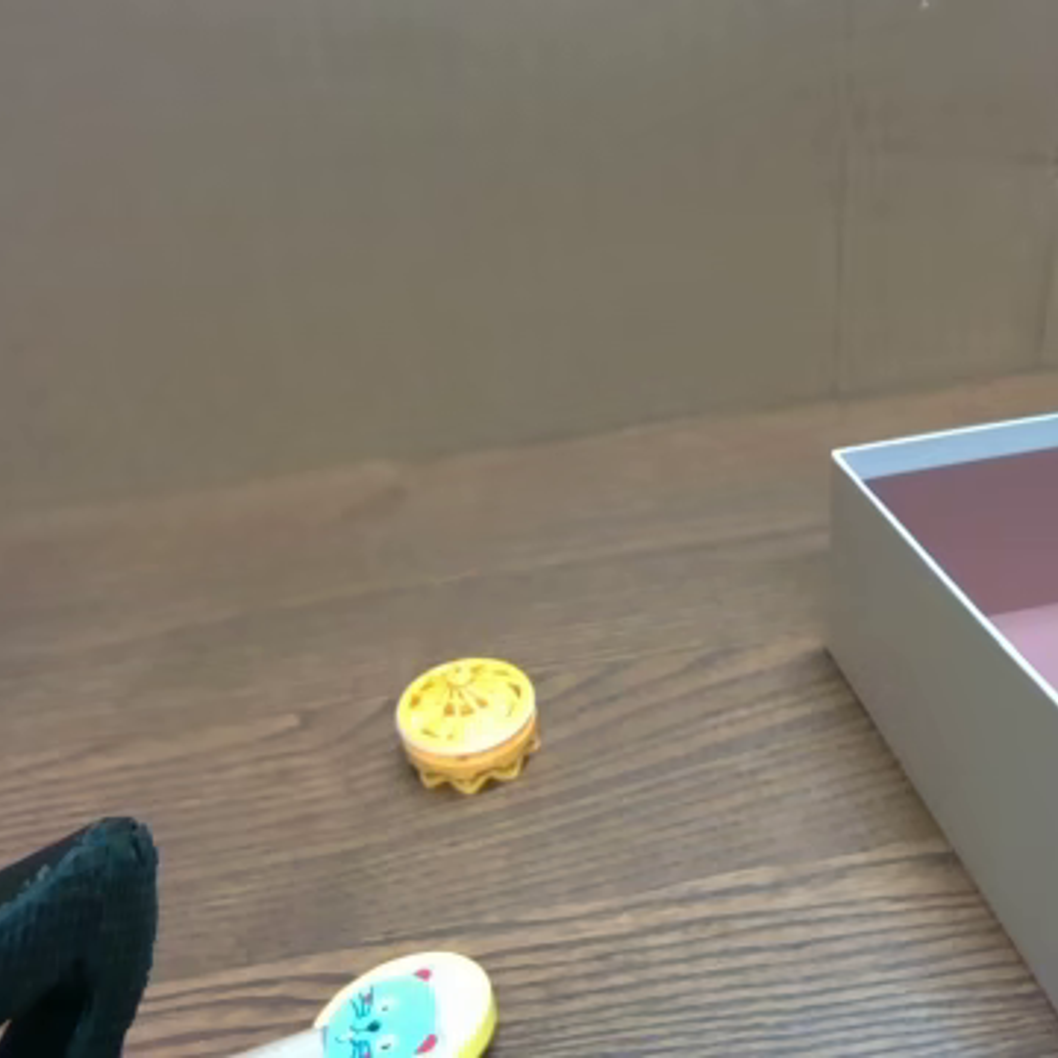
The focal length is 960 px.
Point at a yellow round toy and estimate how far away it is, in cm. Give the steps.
Position in the image: (468, 706)
Edge pixels: (402, 744), (532, 706)
Size in pixels = sqrt((532 - 402)**2 + (744 - 706)**2) = 135 px
True size ~ 4.7 cm
Distance from the camera = focal length * true size / size in pixels = 960 * 4.7 / 135 = 33.4 cm
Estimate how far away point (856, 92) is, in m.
0.54
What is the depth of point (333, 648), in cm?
43.1
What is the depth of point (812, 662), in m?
0.39
